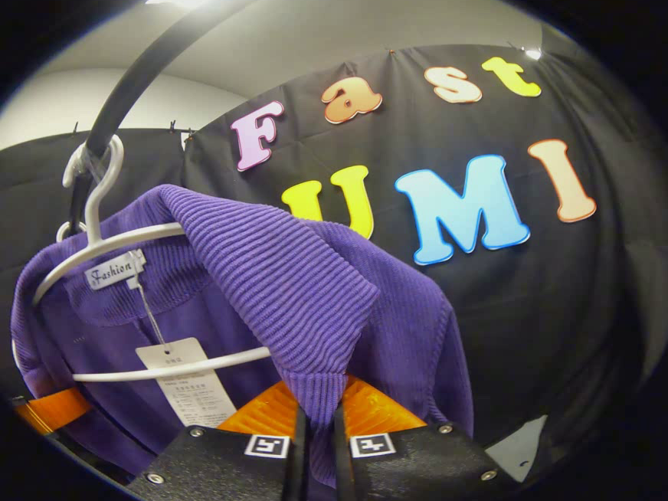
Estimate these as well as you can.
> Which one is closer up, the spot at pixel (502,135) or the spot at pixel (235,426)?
When the spot at pixel (502,135) and the spot at pixel (235,426) are compared by distance to the camera, the closer is the spot at pixel (235,426).
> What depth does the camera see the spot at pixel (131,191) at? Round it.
As far as I can tell, the spot at pixel (131,191) is 83 cm from the camera.
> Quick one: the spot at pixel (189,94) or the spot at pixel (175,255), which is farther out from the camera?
Looking at the spot at pixel (175,255) and the spot at pixel (189,94), the one further back is the spot at pixel (189,94).
